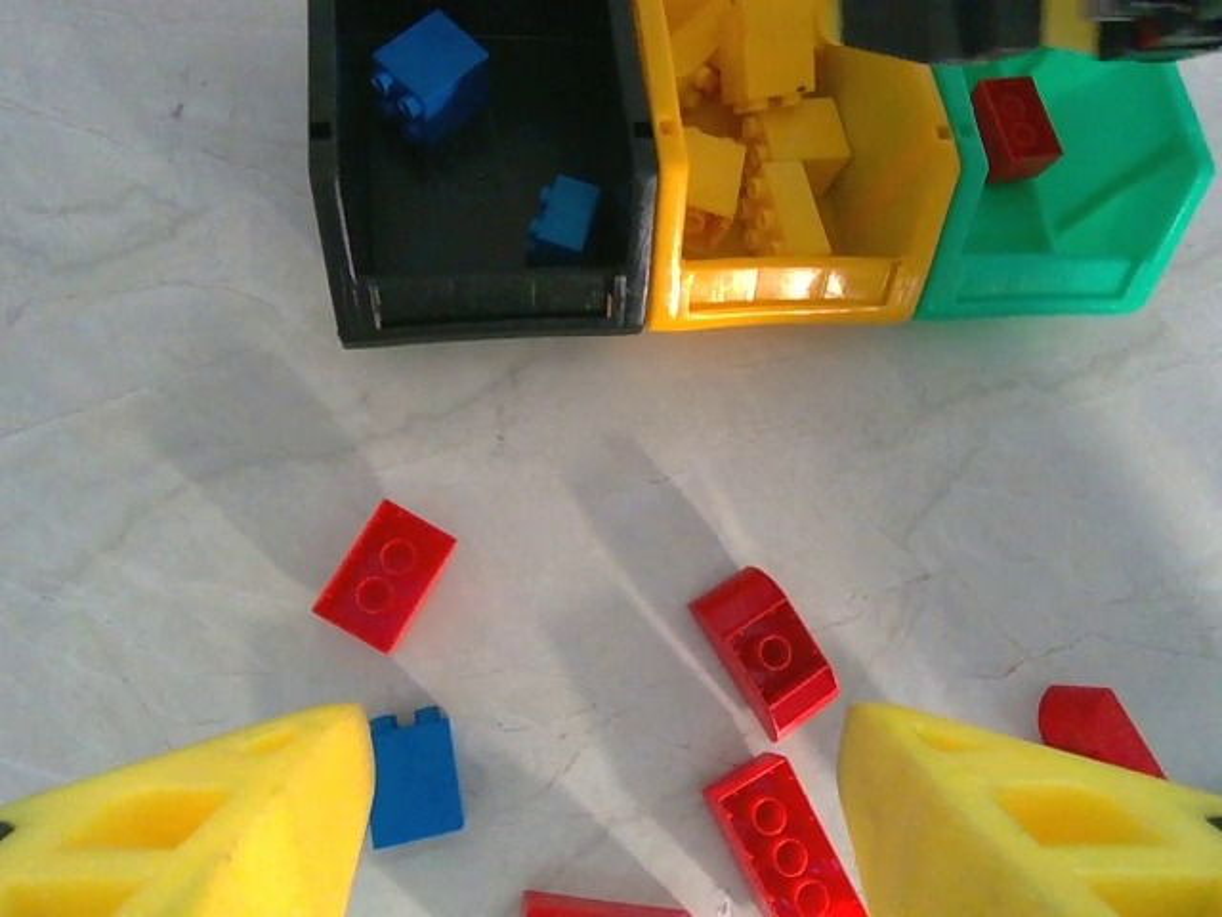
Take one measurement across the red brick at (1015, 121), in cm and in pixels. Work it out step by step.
Physical size ≈ 5.2 cm
Edges: (1007, 78), (1027, 176)
Size in pixels = √((1027 - 1007)² + (176 - 78)²) = 100 px
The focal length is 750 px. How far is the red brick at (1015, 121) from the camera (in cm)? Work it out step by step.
Depth = focal length · physical size / size in pixels = 750 · 5.2 / 100 = 39.0 cm
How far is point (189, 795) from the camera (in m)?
0.07
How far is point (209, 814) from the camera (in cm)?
6.9
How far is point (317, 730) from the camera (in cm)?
8.1
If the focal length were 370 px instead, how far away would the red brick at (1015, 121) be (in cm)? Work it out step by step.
Depth = focal length · physical size / size in pixels = 370 · 5.2 / 100 = 19.2 cm
